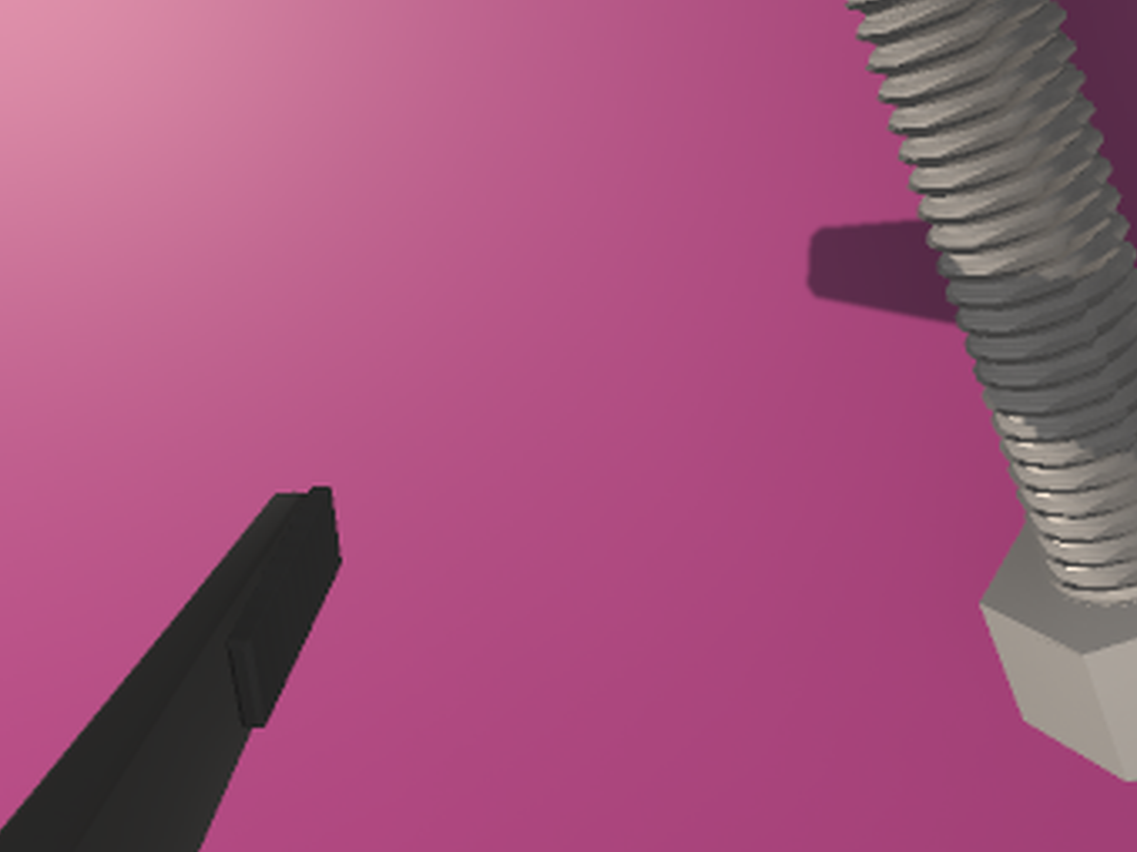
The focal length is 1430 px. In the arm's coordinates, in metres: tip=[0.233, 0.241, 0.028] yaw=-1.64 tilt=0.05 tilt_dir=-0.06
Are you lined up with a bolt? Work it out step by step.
Bolt: pixel (1058, 320)
Spot straight below the gripper: (950, 269)
Gap right in the image ~ 0.008 m
Gap up in the image ~ 0.003 m
Image right, in the arm's axes = (cos(yaw), sin(yaw)) = (cos(-1.64), sin(-1.64)) = (-0.069, -0.998)
Image up, in the arm's axes = (-sin(yaw), cos(yaw)) = (0.998, -0.069)
Move = gap right * image right + gap up * image up = 0.008 * (-0.069, -0.998) + 0.003 * (0.998, -0.069) = (0.002, -0.008) m
Goal = tip + move = (0.233, 0.241) + (0.002, -0.008) = (0.235, 0.233) m
Distance to move = sqrt(0.002**2 + (-0.008)**2) = 0.008 m
Lined up (within 0.02 m)? 0.008 < 0.02, so yes
